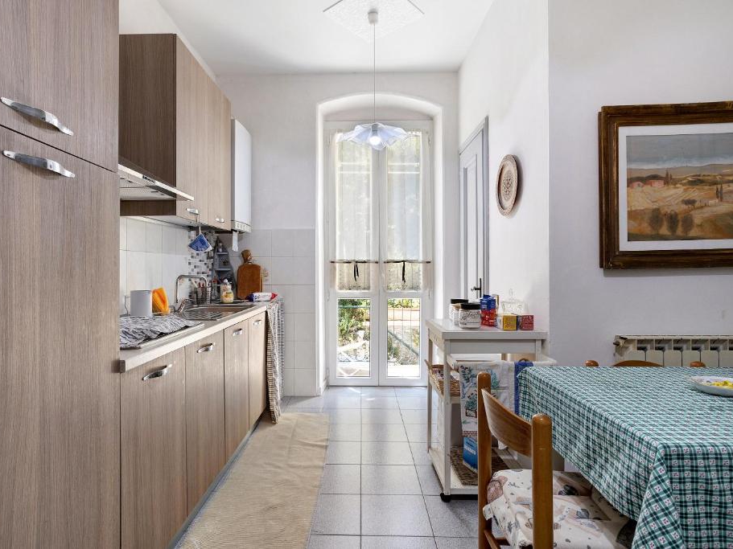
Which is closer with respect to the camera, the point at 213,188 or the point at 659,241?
the point at 659,241

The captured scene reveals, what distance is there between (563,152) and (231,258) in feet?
9.50

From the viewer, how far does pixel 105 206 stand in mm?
1266

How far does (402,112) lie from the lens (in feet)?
14.9

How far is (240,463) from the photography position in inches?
107

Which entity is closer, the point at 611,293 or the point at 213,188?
the point at 611,293

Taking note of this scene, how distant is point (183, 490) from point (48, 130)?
4.94ft

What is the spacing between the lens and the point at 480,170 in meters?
3.47

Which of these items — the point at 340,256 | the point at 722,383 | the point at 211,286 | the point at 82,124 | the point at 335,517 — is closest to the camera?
the point at 82,124

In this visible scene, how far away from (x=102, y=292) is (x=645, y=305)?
2.37m

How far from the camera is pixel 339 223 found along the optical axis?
14.8ft

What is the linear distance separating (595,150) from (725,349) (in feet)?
3.73

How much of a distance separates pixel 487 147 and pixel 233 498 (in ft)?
9.03

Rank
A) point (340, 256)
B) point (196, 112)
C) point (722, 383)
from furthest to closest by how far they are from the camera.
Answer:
point (340, 256), point (196, 112), point (722, 383)

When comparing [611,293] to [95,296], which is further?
[611,293]

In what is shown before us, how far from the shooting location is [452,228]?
4.20 metres

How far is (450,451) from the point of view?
2.60 metres

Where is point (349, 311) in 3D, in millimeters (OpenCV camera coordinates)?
(-176, 375, 4594)

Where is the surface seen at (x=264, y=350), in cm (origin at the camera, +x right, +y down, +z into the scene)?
(-78, 58, 340)

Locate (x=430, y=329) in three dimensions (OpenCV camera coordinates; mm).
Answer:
(371, 322, 2683)

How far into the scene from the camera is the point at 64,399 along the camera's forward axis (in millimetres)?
1057

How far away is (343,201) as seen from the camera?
14.8ft

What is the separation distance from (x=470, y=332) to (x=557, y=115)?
1.15 metres
